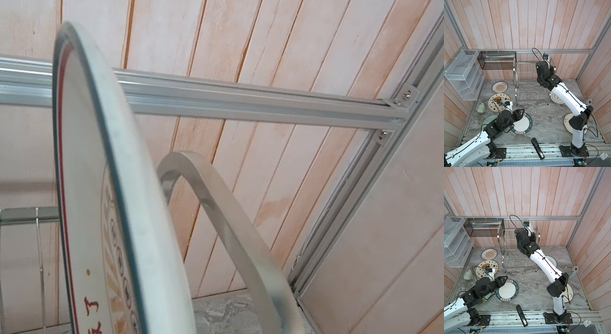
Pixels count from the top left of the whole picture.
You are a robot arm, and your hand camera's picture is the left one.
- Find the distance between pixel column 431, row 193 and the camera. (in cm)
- Approximately 54.3 centimetres
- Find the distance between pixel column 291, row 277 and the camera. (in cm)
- Approximately 74.0 centimetres
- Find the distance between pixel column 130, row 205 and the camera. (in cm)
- Approximately 6.5 centimetres
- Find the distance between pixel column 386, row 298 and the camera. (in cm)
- Approximately 59.6 centimetres
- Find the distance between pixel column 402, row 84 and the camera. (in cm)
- Approximately 55.3 centimetres
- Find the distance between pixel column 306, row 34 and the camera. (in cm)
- Approximately 44.5 centimetres
